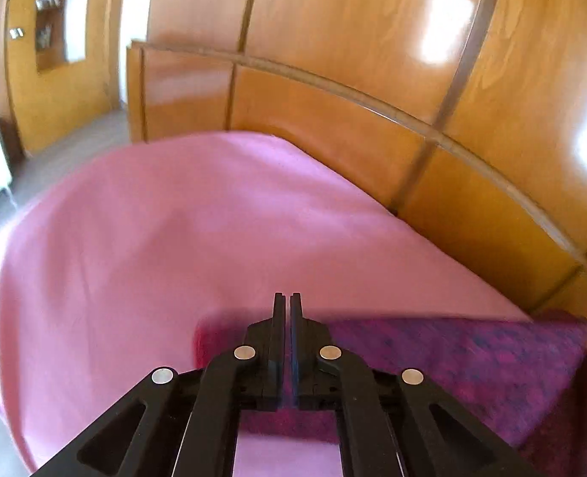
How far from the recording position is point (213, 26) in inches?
19.57

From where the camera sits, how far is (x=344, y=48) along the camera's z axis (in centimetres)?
40.2

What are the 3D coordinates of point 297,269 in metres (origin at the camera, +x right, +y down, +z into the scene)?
(0.005, 0.034, 0.285)

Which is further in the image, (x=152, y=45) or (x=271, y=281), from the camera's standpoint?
(x=152, y=45)

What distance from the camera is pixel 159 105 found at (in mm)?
782

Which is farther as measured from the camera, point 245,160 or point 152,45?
point 152,45

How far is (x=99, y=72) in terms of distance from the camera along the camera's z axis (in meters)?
1.603

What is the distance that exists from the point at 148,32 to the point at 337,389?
108.0 cm

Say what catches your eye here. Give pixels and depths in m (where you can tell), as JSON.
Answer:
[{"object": "garment", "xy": [468, 361]}, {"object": "glossy wooden headboard", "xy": [374, 81], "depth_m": 0.412}, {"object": "bed", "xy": [170, 229], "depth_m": 0.283}]

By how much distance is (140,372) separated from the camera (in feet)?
0.563

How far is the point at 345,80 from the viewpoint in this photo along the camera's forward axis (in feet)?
1.445

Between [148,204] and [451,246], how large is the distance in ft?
1.799

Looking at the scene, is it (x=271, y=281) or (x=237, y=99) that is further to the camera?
(x=237, y=99)

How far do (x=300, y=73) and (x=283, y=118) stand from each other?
114 mm

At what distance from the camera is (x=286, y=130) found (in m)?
0.570

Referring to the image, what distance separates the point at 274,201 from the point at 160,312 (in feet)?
0.692

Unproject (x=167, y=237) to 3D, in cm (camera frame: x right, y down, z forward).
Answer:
(-14.3, -0.1, 27.5)

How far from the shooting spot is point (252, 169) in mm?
403
